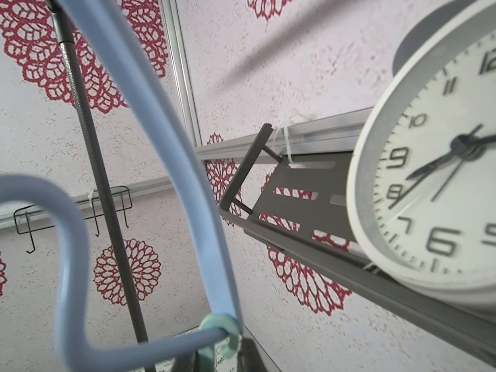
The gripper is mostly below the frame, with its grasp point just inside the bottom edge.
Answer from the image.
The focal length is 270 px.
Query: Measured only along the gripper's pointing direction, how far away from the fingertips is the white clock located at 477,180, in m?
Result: 0.023 meters
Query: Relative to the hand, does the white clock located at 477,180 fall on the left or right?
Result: Right
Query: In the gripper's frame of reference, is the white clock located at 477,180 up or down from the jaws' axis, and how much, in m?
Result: 0.053 meters up
